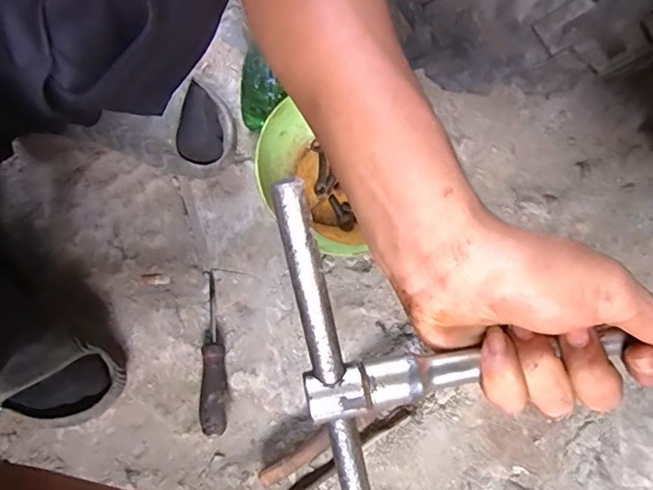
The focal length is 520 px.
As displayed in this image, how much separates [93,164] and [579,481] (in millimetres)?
664

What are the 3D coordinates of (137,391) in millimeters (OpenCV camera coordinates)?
(-210, 163, 574)

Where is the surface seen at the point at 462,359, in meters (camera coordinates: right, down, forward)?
(0.062, 0.052, 0.239)

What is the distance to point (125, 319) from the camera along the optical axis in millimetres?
589

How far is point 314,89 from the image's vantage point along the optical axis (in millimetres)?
283

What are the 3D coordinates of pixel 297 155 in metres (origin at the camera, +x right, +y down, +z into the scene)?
(-0.035, -0.110, 0.640)

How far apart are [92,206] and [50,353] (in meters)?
0.171

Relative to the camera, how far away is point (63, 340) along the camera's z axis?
1.700ft

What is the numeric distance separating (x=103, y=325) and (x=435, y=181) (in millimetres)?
478

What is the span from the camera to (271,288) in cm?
61.4

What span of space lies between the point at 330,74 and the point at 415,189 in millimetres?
83

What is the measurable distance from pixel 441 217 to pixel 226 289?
410mm

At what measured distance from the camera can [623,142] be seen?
2.226 feet

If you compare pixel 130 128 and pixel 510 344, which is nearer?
pixel 510 344

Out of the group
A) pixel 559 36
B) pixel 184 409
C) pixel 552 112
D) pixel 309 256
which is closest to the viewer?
pixel 309 256

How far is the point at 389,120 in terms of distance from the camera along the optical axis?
0.846ft

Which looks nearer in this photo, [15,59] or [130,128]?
[15,59]

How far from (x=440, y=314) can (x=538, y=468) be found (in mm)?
462

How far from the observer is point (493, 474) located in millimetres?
594

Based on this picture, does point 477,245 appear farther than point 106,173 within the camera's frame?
No

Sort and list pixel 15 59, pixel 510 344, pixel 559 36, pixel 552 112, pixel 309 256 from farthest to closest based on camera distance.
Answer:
pixel 552 112, pixel 559 36, pixel 15 59, pixel 510 344, pixel 309 256

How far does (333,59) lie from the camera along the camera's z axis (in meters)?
0.276

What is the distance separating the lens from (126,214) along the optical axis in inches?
23.55
